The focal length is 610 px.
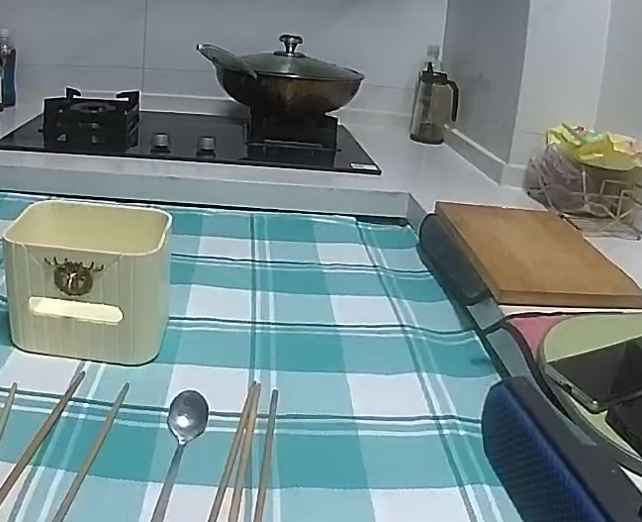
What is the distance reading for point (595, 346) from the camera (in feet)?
1.865

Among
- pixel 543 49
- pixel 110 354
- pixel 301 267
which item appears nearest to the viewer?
pixel 110 354

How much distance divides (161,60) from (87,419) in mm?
1166

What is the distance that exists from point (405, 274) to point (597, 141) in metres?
0.412

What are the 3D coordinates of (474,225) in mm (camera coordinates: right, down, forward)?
(223, -48, 861)

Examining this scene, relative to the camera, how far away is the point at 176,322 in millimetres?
674

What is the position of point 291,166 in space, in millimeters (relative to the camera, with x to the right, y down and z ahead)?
(-53, -171, 1103)

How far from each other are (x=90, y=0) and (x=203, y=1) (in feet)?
0.959

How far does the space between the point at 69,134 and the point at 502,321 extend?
36.41 inches

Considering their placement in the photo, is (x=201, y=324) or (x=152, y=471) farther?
(x=201, y=324)

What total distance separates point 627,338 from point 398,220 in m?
0.539

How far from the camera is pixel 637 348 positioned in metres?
0.551

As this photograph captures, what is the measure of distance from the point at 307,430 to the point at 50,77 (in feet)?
4.208

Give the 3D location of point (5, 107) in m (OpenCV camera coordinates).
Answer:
(-0.796, -0.382, 1.358)

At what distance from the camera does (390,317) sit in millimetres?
746

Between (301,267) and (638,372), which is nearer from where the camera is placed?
(638,372)

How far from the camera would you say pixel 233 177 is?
102.2 cm

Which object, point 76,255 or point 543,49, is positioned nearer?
point 76,255

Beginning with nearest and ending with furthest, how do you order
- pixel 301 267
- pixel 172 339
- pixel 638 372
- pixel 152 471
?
1. pixel 152 471
2. pixel 638 372
3. pixel 172 339
4. pixel 301 267

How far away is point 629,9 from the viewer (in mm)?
991

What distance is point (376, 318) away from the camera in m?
0.741

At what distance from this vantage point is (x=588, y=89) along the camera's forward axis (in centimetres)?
110.9

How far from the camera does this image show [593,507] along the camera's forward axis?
8.0 centimetres
